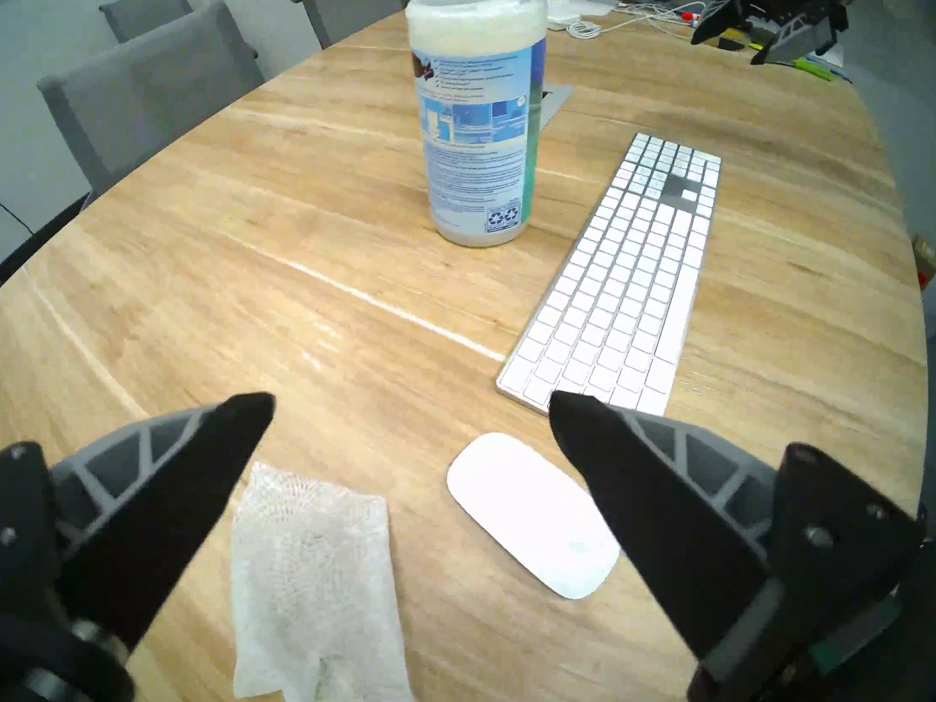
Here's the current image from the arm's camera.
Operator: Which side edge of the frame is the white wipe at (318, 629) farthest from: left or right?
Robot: right
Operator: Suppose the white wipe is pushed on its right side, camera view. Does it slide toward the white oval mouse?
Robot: no
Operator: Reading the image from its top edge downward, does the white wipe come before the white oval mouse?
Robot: no
